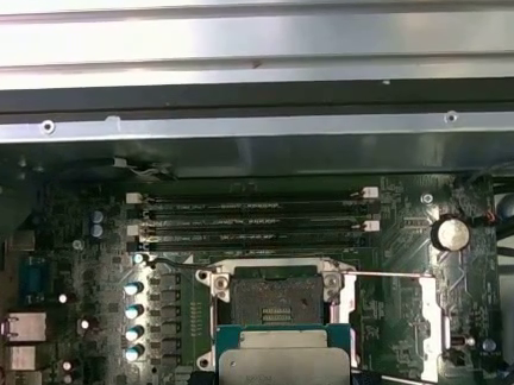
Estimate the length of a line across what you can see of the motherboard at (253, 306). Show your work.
Real size ≈ 30.5 cm
Edge pixels: (16, 305), (499, 308)
Apparent size = √((499 − 16)² + (308 − 305)²) = 483 px
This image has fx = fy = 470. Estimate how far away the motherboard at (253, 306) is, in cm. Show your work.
Depth = focal length × real size / apparent size = 470 × 30.5 / 483 = 29.7 cm
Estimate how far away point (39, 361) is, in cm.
28.4
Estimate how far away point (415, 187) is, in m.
0.307
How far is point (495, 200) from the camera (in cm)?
32.4
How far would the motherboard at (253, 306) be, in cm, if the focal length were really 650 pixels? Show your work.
Depth = focal length × real size / apparent size = 650 × 30.5 / 483 = 41.0 cm
